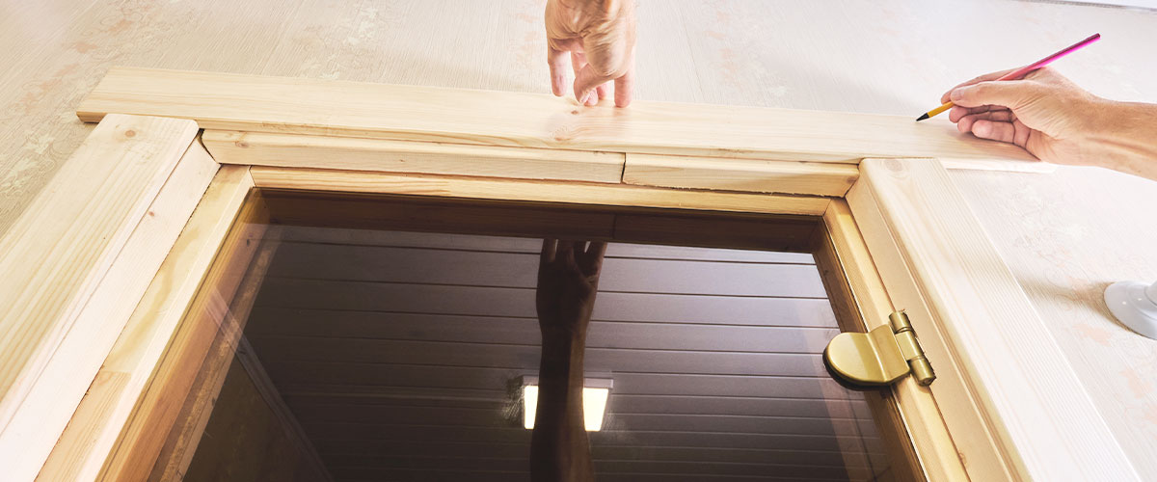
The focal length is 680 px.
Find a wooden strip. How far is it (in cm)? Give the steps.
Pixel: (522, 116)
Edges: (92, 94), (1029, 157)
Span in the image = √((1029 − 92)² + (157 − 94)²) = 939 px
Physical span ≈ 84.0 cm
Distance from the camera = focal length × physical span ÷ span in the image = 680 × 84.0 ÷ 939 = 60.8 cm
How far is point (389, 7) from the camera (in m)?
0.773
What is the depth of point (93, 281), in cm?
47.4
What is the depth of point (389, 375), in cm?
60.2
